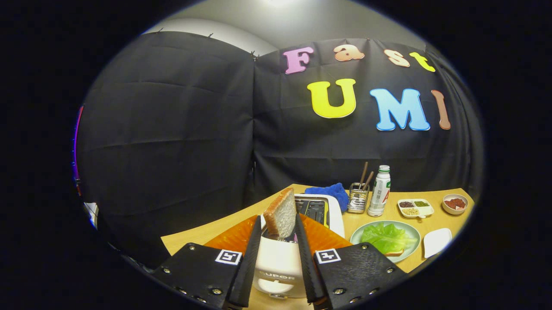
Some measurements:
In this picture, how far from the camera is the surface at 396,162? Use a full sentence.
Measured from the camera, the surface at 396,162 is 587 mm away.
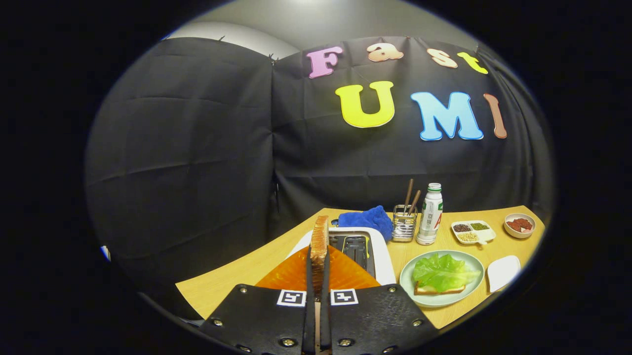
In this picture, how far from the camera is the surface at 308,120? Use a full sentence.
Measured from the camera, the surface at 308,120 is 862 mm away.
